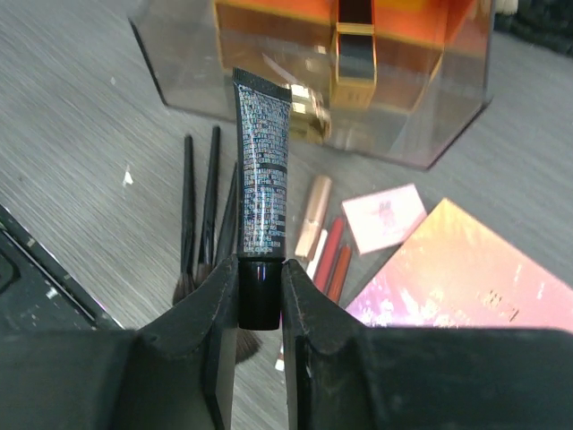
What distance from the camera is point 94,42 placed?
0.43 metres

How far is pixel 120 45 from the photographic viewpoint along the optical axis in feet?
1.41

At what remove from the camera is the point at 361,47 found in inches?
8.76

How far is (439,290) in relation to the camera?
0.33m

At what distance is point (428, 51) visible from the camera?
26.2 cm

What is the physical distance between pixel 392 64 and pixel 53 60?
36.9cm

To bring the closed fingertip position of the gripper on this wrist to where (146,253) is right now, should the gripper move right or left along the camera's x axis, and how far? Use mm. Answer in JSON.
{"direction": "left", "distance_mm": 118}

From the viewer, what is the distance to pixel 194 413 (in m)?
0.07

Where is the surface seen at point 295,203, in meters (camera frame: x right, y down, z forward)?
(0.008, -0.011, 0.372)

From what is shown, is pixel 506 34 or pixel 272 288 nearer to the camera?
pixel 272 288

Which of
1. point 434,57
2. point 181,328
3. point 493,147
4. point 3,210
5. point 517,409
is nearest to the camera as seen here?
point 517,409

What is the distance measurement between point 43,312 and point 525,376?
377 millimetres

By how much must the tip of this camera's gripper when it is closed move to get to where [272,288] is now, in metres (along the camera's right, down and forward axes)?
(0.006, 0.006, -0.013)

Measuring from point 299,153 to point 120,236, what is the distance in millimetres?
190

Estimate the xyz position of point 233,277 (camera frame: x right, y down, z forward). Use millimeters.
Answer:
(-17, 20, 121)

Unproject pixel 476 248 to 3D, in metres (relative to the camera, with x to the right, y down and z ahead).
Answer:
(0.160, 0.028, 0.334)

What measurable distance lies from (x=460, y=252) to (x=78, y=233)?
0.34 metres

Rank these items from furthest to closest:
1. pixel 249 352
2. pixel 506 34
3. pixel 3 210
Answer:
1. pixel 506 34
2. pixel 3 210
3. pixel 249 352

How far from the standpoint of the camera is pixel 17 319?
0.32m

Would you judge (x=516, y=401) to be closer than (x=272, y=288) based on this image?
Yes

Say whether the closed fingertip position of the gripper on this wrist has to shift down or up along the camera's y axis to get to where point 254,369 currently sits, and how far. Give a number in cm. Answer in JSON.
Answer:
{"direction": "down", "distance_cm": 10.8}

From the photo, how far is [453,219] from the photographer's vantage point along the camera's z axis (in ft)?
1.13

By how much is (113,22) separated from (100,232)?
10.13 inches

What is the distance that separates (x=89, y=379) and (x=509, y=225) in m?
0.41

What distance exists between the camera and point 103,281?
1.103 feet

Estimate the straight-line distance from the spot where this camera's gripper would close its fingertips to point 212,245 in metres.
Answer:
0.21

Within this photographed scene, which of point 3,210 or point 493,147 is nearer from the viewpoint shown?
point 3,210
